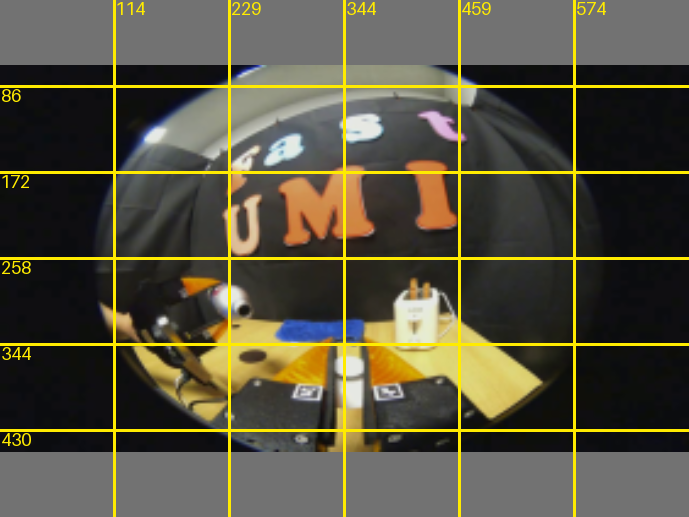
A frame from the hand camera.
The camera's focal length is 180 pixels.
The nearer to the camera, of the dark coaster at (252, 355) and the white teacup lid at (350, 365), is the white teacup lid.
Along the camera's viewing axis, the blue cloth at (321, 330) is 60.0 cm out.
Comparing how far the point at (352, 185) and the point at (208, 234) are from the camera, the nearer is the point at (352, 185).
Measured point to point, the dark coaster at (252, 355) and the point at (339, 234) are 58.0 cm apart.
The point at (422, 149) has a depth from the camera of 49.4 cm.
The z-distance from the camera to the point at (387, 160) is 54.4 cm.
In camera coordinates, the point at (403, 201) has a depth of 55.2 cm.
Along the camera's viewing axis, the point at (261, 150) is 70.3 cm out.
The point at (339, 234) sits 62.4 cm from the camera.
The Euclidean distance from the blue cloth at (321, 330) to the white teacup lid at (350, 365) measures 55.0 cm.
